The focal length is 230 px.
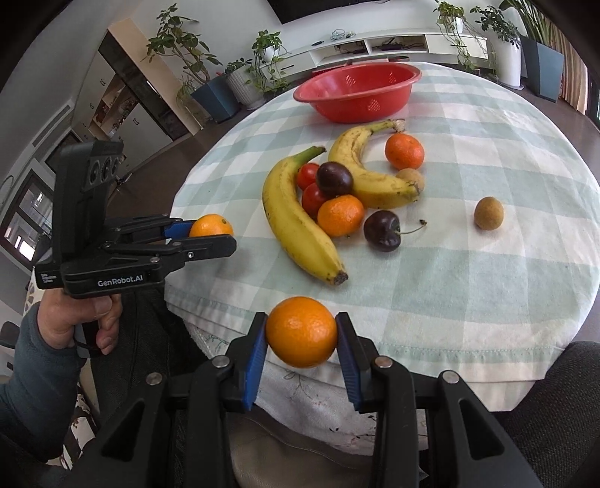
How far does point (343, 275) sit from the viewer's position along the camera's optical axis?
149 mm

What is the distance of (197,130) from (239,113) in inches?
33.85

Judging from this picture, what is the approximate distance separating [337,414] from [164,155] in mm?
3788

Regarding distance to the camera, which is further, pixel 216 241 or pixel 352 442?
pixel 216 241

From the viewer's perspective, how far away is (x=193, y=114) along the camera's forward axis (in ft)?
7.749

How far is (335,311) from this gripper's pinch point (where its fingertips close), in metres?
0.034

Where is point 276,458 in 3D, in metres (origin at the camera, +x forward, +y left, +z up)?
(0.233, 0.034, -0.276)

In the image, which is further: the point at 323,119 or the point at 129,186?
the point at 129,186

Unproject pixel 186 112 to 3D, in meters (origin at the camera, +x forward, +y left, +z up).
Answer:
(2.309, 1.519, 1.975)

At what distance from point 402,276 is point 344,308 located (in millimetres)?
46

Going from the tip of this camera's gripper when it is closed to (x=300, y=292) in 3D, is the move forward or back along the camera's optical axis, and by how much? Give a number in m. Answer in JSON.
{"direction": "forward", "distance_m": 0.045}

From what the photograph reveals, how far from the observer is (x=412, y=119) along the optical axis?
0.236m

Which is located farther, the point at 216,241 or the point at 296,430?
the point at 216,241

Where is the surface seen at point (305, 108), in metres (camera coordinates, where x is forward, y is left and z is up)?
(0.366, -0.008, 0.287)

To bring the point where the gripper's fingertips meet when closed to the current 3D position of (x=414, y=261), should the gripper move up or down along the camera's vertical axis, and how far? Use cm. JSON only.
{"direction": "up", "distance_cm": 3.6}

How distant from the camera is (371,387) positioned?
69 mm

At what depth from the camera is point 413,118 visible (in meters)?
0.238

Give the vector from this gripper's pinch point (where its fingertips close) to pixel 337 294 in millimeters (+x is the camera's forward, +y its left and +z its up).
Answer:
(33, -25, 13)

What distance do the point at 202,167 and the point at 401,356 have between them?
0.445m

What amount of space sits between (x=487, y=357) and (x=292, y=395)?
12.6cm

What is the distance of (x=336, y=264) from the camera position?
0.149 m

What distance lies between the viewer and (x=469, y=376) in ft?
0.302

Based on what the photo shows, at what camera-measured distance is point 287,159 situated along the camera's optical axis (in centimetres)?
23.1

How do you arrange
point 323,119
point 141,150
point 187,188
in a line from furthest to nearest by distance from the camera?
point 141,150 → point 187,188 → point 323,119

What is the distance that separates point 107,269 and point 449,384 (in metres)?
0.182

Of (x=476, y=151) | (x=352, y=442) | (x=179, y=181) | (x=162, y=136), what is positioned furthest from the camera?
(x=162, y=136)

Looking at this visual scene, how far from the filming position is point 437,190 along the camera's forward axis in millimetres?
173
